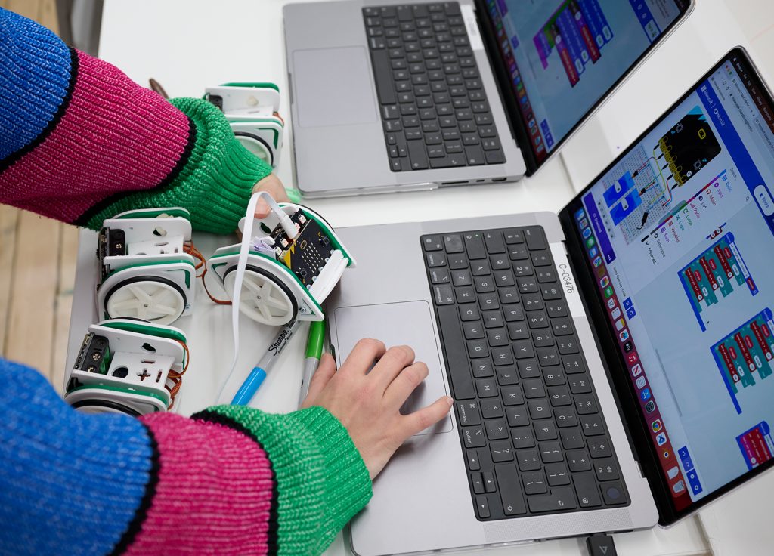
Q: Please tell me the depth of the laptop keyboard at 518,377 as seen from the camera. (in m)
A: 0.924
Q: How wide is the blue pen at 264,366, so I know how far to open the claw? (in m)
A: 0.013
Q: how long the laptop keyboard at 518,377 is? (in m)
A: 0.272
